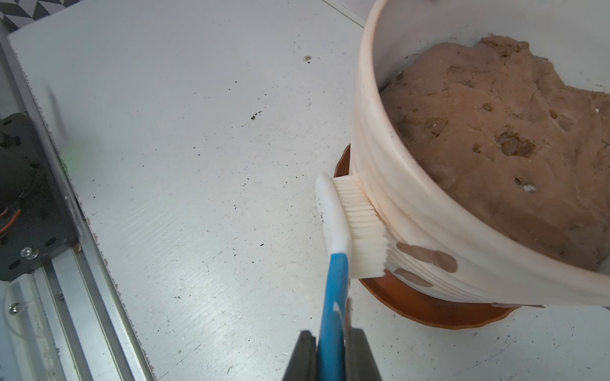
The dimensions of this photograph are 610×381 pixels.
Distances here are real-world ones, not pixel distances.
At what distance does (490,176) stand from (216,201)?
24.5 cm

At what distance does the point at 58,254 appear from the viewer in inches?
10.31

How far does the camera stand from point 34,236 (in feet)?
0.86

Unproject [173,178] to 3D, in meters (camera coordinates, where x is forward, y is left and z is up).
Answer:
(0.290, 0.149, 0.013)

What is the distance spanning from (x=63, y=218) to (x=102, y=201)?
1.38 inches

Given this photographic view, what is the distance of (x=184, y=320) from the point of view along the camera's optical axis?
239 mm

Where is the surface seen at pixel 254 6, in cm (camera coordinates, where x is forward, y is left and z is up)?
(38.7, 7.6, 26.2)

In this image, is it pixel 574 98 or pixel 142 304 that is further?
pixel 142 304

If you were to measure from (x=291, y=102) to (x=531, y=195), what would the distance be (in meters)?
0.26

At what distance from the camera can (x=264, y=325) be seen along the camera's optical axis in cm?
23.4

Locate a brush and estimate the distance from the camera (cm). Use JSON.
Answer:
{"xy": [359, 217], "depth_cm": 12.3}

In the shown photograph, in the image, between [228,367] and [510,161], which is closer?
[510,161]

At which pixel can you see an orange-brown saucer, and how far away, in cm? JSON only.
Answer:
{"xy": [425, 306], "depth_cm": 20.3}

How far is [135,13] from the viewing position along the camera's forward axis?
0.39 m

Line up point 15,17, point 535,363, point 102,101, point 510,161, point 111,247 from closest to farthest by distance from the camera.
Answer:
point 510,161 → point 535,363 → point 111,247 → point 102,101 → point 15,17

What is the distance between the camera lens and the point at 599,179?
0.464 feet

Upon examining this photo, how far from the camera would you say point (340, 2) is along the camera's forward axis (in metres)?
0.38

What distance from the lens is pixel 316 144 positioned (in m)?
0.30

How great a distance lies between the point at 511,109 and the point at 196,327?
11.75 inches
